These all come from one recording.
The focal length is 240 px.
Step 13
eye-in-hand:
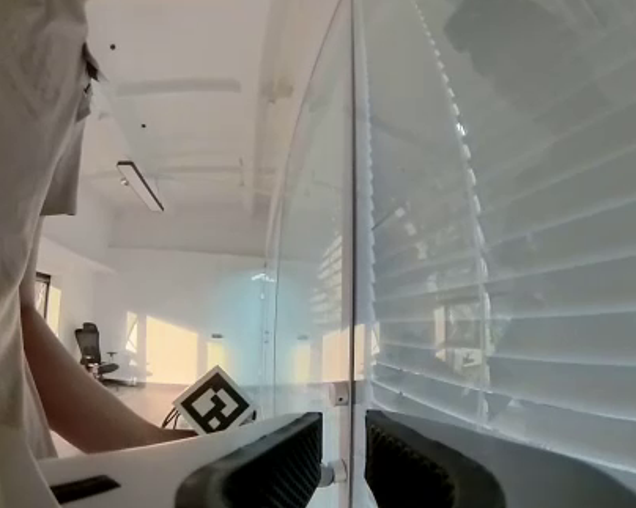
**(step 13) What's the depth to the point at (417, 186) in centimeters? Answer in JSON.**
{"estimate_cm": 20.7}

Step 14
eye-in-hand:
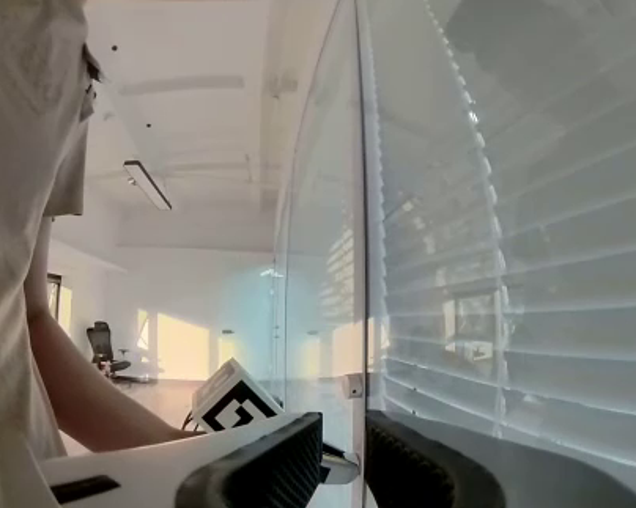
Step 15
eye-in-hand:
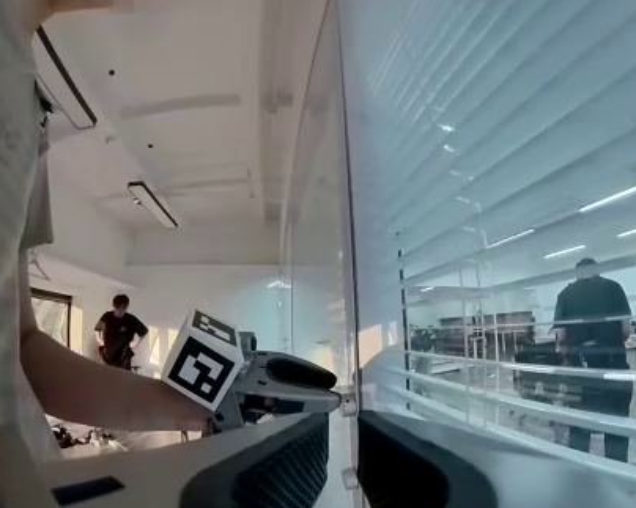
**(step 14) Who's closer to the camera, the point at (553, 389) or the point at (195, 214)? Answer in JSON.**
{"estimate": "point at (553, 389)"}

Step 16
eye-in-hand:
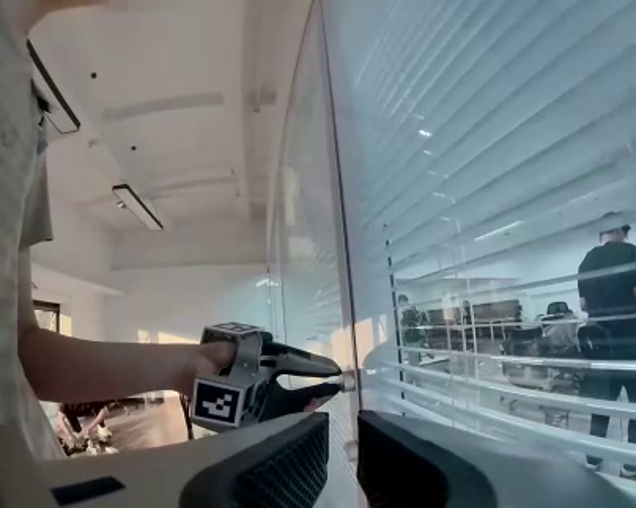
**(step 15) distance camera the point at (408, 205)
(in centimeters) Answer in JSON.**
{"estimate_cm": 25.7}

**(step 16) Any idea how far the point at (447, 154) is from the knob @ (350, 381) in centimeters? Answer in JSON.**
{"estimate_cm": 31.0}

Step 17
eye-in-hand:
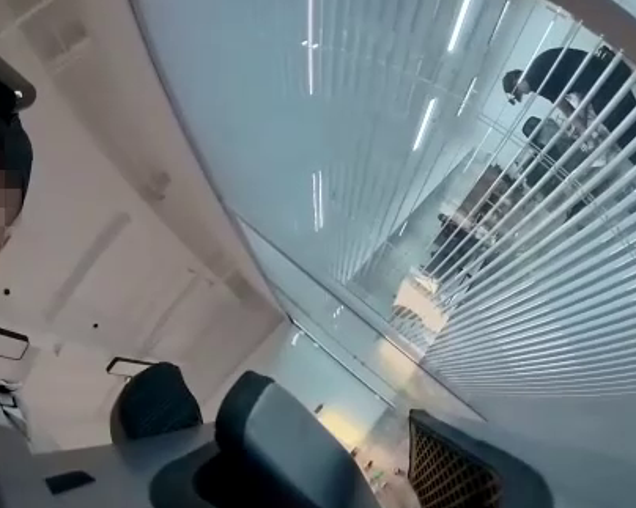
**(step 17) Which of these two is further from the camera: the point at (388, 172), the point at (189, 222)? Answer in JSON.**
{"estimate": "point at (189, 222)"}

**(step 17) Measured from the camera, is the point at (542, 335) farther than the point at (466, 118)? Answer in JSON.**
{"estimate": true}

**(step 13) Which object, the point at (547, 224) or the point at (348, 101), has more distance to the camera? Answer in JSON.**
{"estimate": "point at (348, 101)"}

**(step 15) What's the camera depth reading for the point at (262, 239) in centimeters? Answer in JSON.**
{"estimate_cm": 476.6}

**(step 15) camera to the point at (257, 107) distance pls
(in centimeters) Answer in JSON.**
{"estimate_cm": 233.4}

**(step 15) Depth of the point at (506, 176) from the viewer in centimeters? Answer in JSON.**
{"estimate_cm": 13.7}

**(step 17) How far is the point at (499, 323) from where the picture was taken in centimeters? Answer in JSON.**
{"estimate_cm": 42.3}

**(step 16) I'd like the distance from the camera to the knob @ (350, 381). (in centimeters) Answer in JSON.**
{"estimate_cm": 30.9}

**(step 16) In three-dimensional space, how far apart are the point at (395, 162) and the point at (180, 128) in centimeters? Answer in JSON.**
{"estimate_cm": 312.2}

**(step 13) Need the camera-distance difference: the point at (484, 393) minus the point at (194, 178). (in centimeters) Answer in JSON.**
{"estimate_cm": -356.6}

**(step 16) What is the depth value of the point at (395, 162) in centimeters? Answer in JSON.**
{"estimate_cm": 27.9}

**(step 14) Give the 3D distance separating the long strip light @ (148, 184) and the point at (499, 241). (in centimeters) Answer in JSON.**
{"estimate_cm": 355.8}

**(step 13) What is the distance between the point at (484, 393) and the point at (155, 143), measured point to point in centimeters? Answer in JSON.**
{"estimate_cm": 390.2}

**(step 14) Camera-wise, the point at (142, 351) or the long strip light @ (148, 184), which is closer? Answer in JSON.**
{"estimate": "long strip light @ (148, 184)"}

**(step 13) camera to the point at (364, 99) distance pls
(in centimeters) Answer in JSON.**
{"estimate_cm": 35.8}

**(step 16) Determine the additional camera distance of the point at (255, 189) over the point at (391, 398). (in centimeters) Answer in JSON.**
{"estimate_cm": 366.8}

